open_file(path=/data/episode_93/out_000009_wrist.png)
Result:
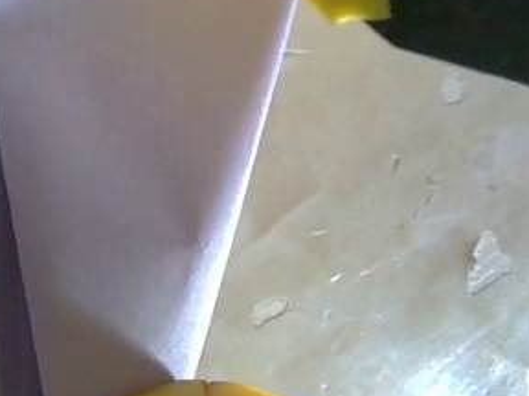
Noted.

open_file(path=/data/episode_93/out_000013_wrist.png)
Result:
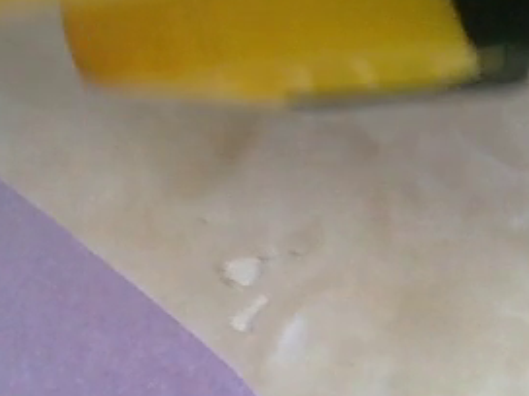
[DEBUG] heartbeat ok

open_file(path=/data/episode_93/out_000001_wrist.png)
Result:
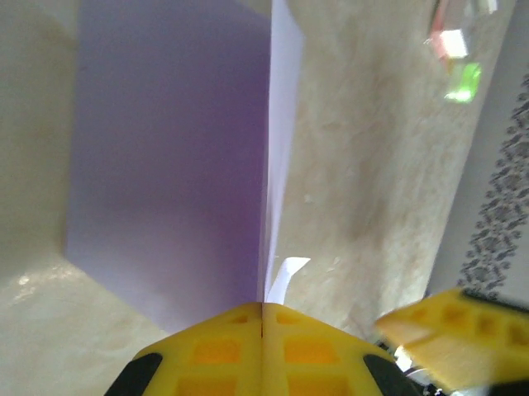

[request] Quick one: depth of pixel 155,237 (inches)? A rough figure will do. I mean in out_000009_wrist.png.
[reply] ~4 inches.
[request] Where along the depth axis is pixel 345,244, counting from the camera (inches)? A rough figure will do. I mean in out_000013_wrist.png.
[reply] ~7 inches.
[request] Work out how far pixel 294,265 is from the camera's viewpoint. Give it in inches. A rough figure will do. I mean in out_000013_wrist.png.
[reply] ~7 inches.
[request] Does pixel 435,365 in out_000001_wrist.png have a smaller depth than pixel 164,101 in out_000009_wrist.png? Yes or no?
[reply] No.
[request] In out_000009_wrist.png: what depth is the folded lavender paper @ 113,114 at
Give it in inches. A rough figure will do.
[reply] ~3 inches.
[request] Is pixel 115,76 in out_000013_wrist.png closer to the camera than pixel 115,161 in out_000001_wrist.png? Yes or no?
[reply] No.
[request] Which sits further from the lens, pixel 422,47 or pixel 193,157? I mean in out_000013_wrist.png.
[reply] Pixel 193,157.
